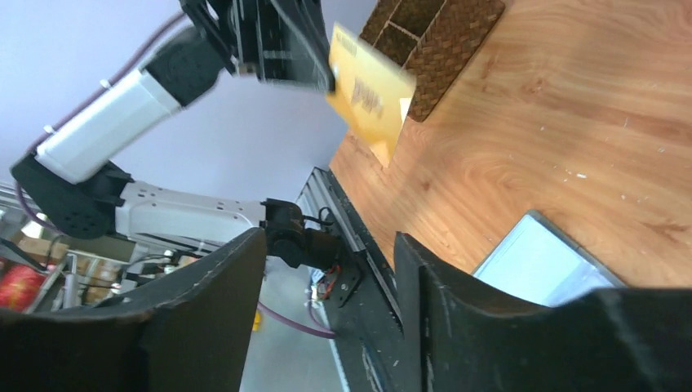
> Does the point at column 276, row 207 fall at a range of less than 100 cm from the camera?
yes
> Compare the depth of the point at column 149, row 213 and the point at column 634, row 262; which is closer to the camera?
the point at column 634, row 262
> In terms of depth, which comes first from the camera: the point at column 342, row 61 or the point at column 159, row 207?
the point at column 342, row 61
> What's the depth of the point at column 469, row 263 in this frame? (in centimeters)
36.4 cm
> what depth is the point at column 554, row 203 at
(in centimeters)
30.8 cm
